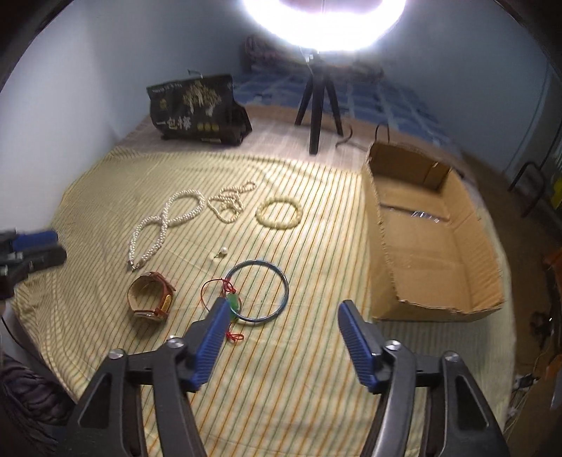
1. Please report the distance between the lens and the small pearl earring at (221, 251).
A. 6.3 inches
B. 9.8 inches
B
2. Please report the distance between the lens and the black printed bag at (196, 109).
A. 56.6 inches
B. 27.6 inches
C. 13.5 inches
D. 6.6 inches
C
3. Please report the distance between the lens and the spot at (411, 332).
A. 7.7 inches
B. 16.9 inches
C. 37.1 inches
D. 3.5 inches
A
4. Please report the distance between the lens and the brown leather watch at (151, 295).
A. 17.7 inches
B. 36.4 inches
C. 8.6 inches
C
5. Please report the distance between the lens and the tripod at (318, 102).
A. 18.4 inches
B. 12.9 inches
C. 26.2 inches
B
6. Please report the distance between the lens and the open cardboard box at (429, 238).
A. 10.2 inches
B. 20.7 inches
A
